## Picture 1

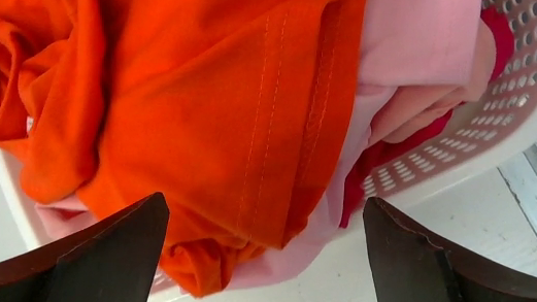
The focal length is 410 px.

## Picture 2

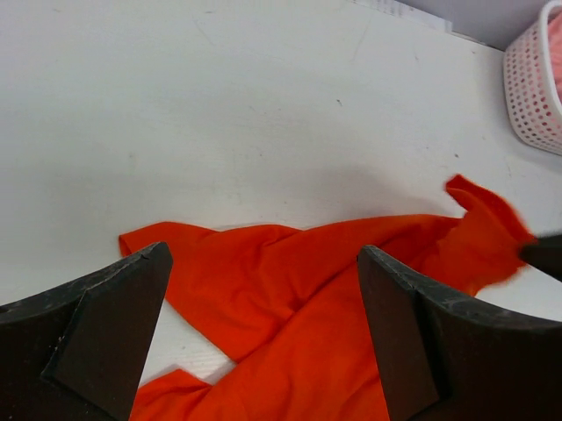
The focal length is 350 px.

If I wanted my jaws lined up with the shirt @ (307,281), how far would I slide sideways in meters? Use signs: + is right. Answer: 0.04
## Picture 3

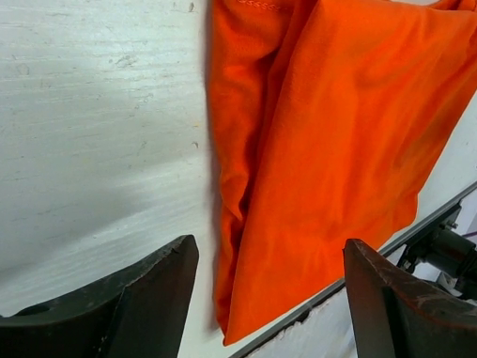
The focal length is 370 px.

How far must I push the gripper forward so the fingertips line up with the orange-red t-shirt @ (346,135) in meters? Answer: 0.09
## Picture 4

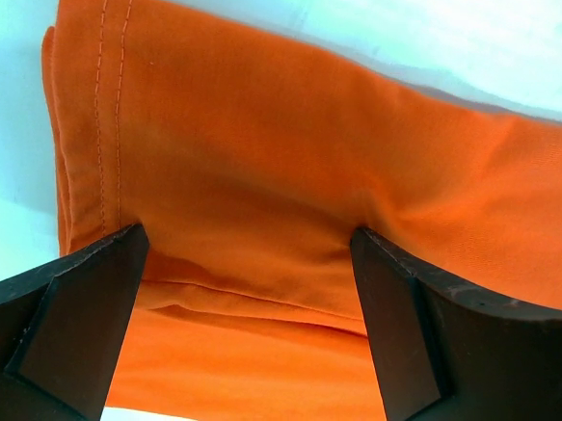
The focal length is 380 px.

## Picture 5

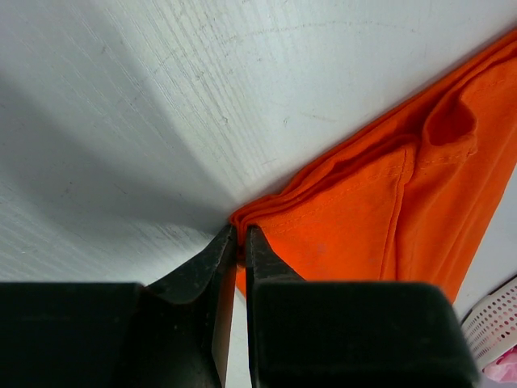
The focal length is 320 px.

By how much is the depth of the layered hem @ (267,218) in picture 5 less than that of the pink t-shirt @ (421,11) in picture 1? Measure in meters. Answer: 0.03
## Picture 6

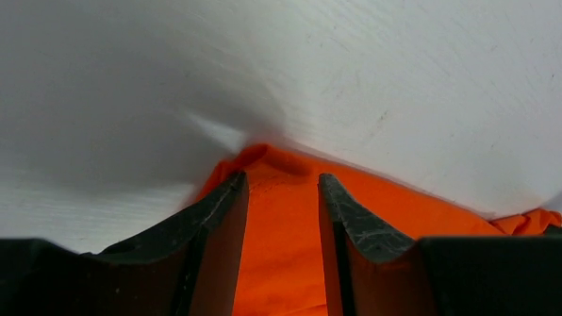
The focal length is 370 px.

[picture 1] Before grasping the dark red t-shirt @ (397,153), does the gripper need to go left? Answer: No
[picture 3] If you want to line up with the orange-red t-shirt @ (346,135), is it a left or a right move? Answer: right
